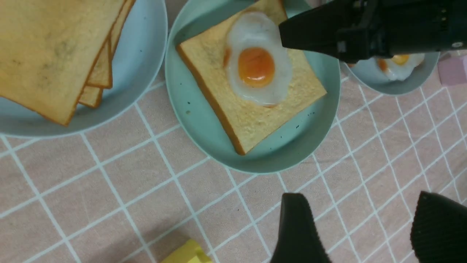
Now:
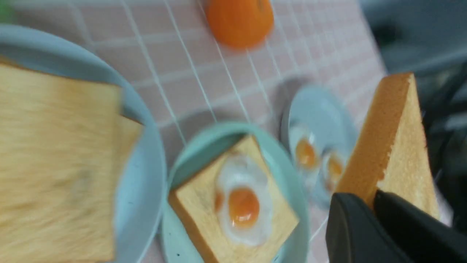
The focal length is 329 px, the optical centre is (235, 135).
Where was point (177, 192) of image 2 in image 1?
[182, 44]
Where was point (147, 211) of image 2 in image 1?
[153, 57]
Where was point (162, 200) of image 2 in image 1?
[164, 48]
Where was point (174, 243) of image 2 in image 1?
[183, 92]
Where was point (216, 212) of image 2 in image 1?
[224, 67]
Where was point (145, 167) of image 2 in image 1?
[152, 19]
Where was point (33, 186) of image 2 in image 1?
[36, 13]
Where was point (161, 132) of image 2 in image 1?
out of view
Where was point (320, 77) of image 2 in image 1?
out of view
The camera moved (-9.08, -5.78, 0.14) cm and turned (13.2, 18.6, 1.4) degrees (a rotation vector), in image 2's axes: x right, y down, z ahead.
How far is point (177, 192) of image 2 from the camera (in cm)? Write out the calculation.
In image 1: (182, 44)
Lens distortion: small
With the camera's turn undone = (182, 44) rotated by (-13.2, -18.6, -1.4) degrees = (64, 120)
Shift in x = 64 - 177 = -113 px
Pixels from centre = 64 - 235 = -171 px
Depth = (focal length · move right - pixels from centre · move ahead) / shift = (329 · (-9.08) - (-171) · 0.14) / (-113) = (-2987.32 - (-23.94)) / (-113) = -2963.38 / (-113) = 26.2 cm
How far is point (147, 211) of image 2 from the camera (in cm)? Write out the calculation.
In image 1: (153, 57)
Lens distortion: small
With the camera's turn undone = (153, 57) rotated by (-13.2, -18.6, -1.4) degrees = (28, 133)
Shift in x = 28 - 147 = -119 px
Pixels from centre = 28 - 235 = -207 px
Depth = (focal length · move right - pixels from centre · move ahead) / shift = (329 · (-9.08) - (-207) · 0.14) / (-119) = (-2987.32 - (-28.98)) / (-119) = -2958.34 / (-119) = 24.9 cm
